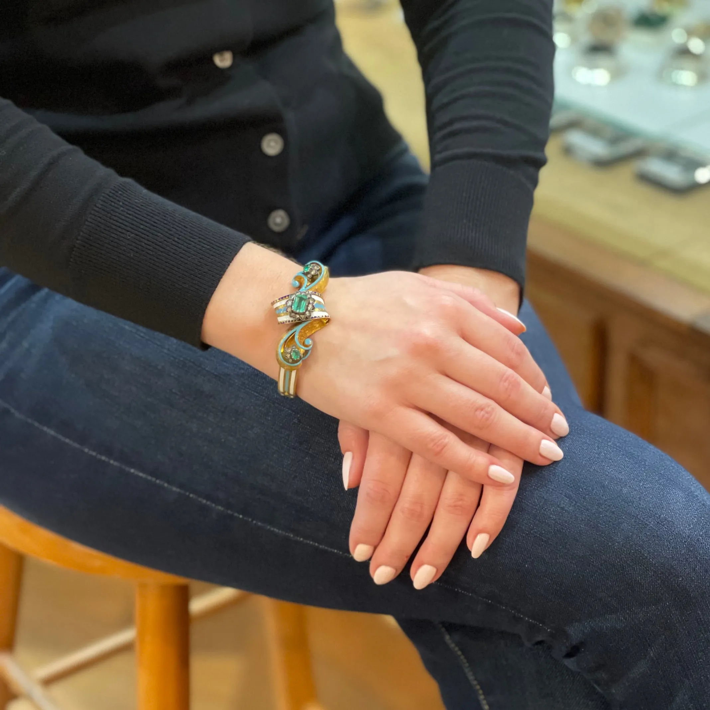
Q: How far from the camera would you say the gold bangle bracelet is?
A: In this image, the depth of the gold bangle bracelet is roughly 58.7 cm.
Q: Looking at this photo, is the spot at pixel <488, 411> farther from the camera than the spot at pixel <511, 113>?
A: no
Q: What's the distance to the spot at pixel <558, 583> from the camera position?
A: In this image, the depth of the spot at pixel <558, 583> is roughly 56.8 cm.
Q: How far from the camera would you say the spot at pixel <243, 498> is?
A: The z-distance from the camera to the spot at pixel <243, 498> is 60.1 cm.
